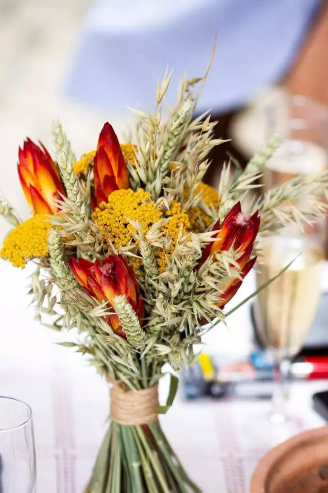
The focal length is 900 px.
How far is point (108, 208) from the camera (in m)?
0.61
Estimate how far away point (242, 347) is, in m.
0.98
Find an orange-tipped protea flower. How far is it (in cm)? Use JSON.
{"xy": [241, 244], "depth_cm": 59.8}
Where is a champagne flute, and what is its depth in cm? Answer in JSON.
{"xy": [288, 300], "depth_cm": 82.7}
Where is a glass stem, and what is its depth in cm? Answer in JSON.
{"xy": [280, 390], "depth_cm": 86.6}
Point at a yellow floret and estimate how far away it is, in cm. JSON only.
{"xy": [143, 216], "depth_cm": 59.8}
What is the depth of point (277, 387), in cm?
86.8
